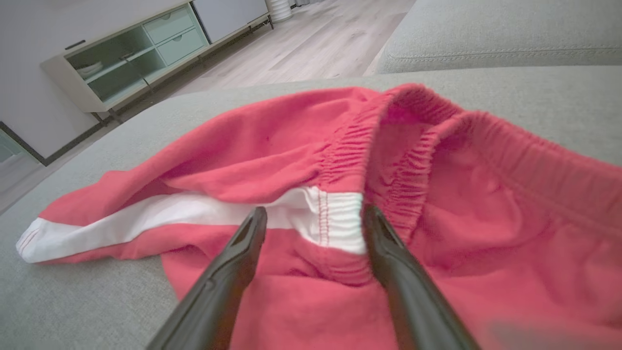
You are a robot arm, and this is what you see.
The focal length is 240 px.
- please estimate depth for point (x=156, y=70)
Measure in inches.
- Its depth is about 67.9in.
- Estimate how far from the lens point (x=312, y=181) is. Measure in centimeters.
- The depth is 9.8cm.
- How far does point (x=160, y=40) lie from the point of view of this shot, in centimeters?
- Its depth is about 167.0cm.
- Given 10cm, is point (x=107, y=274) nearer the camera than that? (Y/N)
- N
